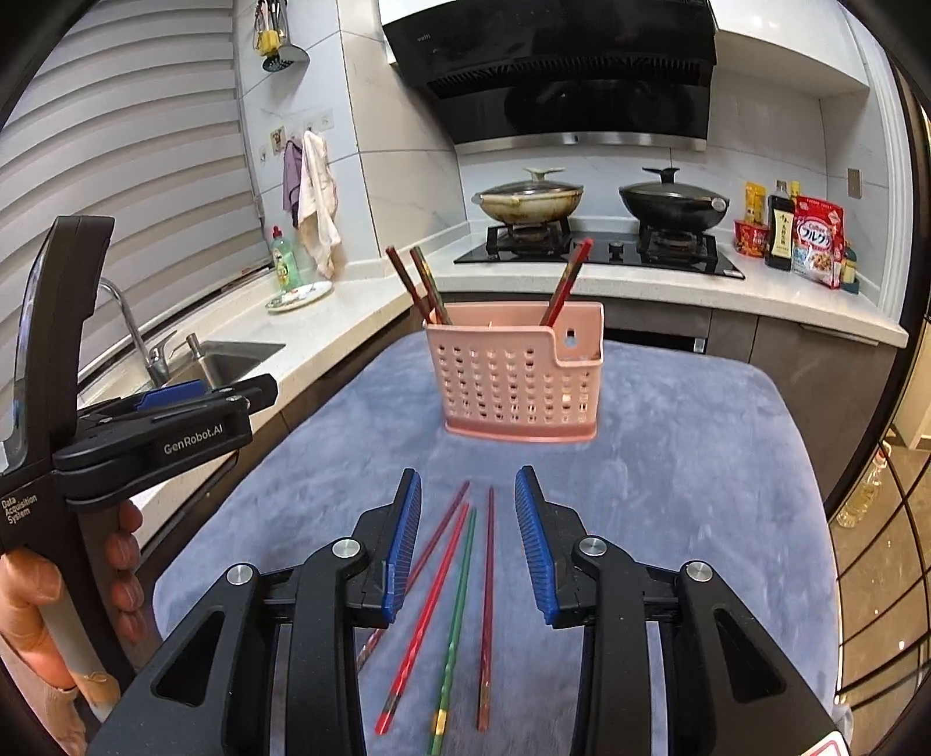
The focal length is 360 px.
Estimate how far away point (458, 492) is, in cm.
36.7
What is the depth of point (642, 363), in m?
0.52
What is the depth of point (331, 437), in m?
0.47
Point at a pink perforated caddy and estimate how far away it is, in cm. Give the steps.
Pixel: (518, 378)
Edges: (435, 372), (600, 372)
Apparent span = 600 - 435 = 165 px
Actual span: about 18.0 cm
Depth = focal length * actual span / apparent span = 360 * 18.0 / 165 = 39.3 cm
